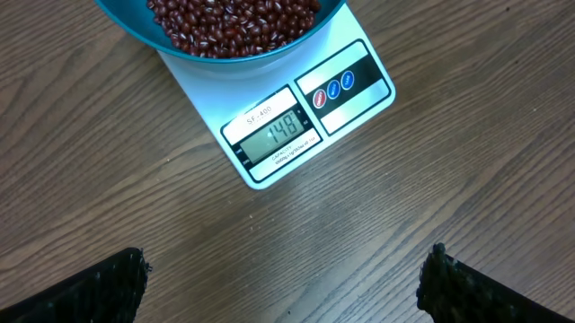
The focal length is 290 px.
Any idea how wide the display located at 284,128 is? 2.1 cm.
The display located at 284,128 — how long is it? 5.2 cm.
